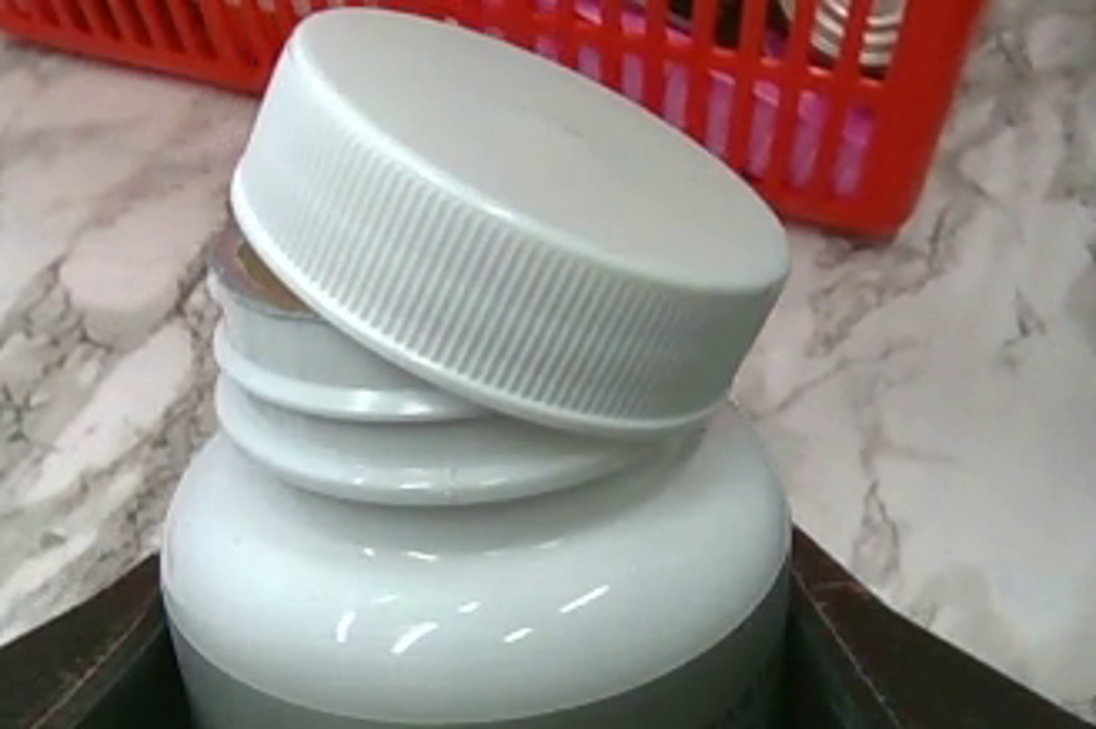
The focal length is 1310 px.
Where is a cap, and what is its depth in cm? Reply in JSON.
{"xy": [519, 235], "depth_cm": 7.8}
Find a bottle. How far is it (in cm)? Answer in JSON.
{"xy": [479, 519], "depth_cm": 8.7}
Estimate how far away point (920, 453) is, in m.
0.370
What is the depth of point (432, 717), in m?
0.085
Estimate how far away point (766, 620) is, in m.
0.099
